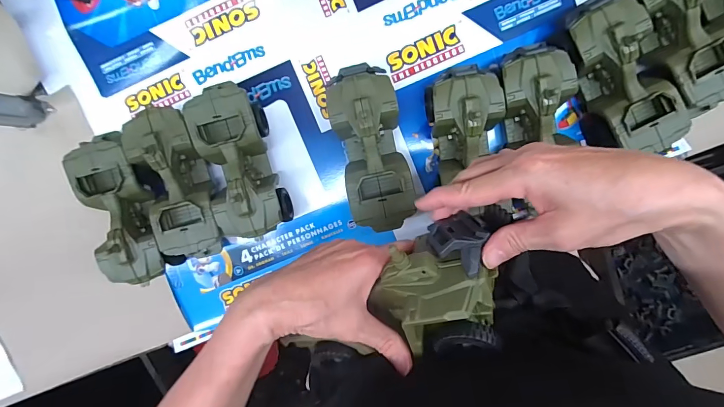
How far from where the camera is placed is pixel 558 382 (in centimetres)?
25.4

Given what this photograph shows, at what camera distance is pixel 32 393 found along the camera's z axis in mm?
554

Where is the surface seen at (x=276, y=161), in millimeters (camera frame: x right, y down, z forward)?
(-116, -57, 495)

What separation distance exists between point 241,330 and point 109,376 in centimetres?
70.1

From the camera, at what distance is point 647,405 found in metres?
0.221

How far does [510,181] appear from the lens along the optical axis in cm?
21.9

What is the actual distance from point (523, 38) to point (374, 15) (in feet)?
0.616

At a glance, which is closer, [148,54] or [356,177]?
[356,177]

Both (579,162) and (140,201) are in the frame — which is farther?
(140,201)

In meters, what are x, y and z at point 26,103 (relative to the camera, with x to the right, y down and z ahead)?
(-0.436, -0.130, 0.477)

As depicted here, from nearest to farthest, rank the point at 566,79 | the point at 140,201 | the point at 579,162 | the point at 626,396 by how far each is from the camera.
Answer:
the point at 579,162
the point at 626,396
the point at 566,79
the point at 140,201

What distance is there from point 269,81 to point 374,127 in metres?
0.170

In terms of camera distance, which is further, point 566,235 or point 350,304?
point 350,304

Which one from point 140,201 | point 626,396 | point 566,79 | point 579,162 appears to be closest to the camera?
point 579,162

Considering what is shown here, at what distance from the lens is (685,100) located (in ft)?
1.322

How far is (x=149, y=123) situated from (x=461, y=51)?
15.30 inches

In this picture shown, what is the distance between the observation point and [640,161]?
0.644ft

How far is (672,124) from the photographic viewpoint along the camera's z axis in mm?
406

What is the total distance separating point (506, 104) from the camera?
0.412 meters

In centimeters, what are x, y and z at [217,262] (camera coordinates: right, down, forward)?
(-20.5, 8.4, 52.2)

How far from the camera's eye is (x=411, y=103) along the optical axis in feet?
1.557

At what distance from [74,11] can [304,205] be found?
384 millimetres

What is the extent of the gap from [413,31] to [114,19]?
1.256 feet
